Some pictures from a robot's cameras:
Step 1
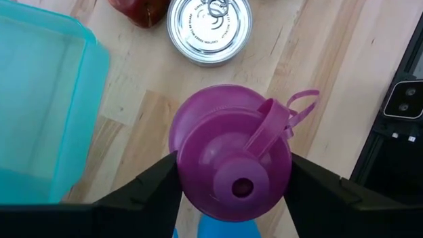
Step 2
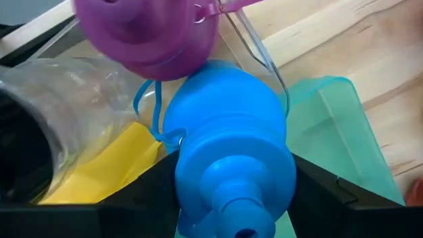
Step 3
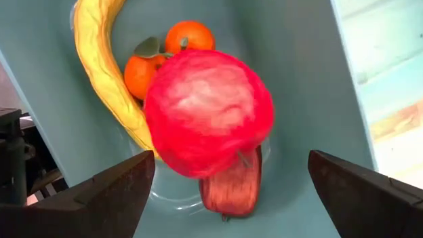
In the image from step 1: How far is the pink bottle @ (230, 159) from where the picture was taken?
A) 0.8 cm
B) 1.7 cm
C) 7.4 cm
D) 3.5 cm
C) 7.4 cm
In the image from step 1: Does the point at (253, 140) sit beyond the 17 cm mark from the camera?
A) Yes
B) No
B) No
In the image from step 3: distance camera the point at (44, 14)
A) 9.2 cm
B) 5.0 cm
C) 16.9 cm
C) 16.9 cm
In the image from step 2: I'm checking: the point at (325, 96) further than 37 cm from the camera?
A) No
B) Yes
A) No
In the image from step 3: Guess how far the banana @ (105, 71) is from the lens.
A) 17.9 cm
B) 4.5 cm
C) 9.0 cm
A) 17.9 cm
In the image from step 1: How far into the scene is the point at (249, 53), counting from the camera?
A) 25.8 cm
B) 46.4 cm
A) 25.8 cm
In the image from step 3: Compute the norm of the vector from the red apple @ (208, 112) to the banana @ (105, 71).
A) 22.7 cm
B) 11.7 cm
B) 11.7 cm
